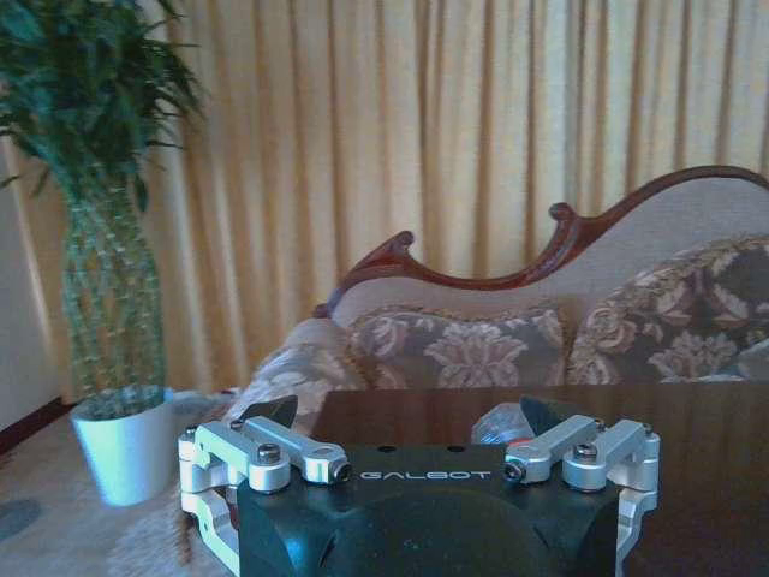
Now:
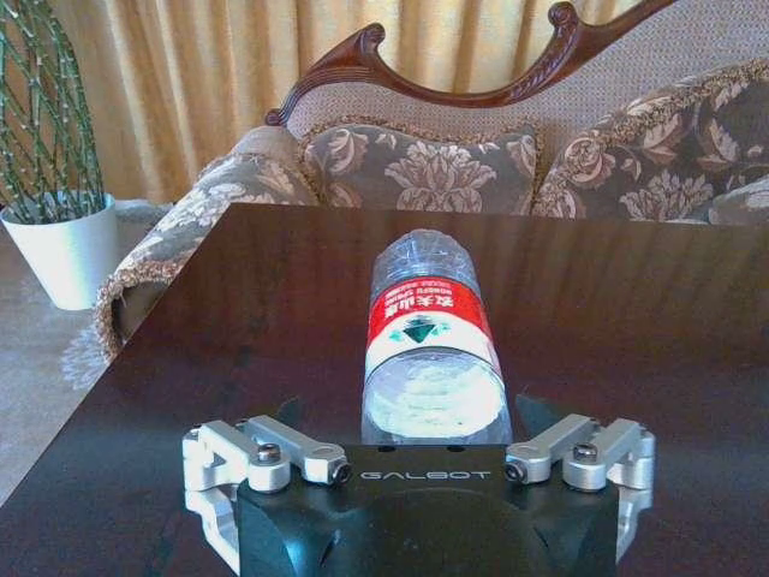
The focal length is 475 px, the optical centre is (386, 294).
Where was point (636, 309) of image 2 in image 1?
[690, 457]
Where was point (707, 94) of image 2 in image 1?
[703, 264]
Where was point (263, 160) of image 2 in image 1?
[316, 349]
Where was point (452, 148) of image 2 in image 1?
[483, 326]
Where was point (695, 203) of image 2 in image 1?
[722, 359]
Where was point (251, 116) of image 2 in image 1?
[296, 310]
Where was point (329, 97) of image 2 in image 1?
[370, 291]
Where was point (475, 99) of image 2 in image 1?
[496, 282]
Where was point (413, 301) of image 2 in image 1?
hidden
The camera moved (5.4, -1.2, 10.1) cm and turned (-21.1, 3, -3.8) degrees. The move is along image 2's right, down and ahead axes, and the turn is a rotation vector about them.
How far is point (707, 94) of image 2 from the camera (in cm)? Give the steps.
Match in image 1: (703, 264)
Lens distortion: small
With the camera's turn undone = (703, 264) rotated by (21.1, -3, 3.8) degrees = (701, 103)
Parallax in y = 103 - 94 = 9 px, too small to triangulate
Depth ≈ 126.1 cm
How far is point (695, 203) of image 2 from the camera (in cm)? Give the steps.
Match in image 1: (722, 359)
Lens distortion: small
With the camera's turn undone = (722, 359) rotated by (21.1, -3, 3.8) degrees = (690, 204)
Parallax in x = 690 - 695 = -5 px, too small to triangulate
Depth ≈ 132.6 cm
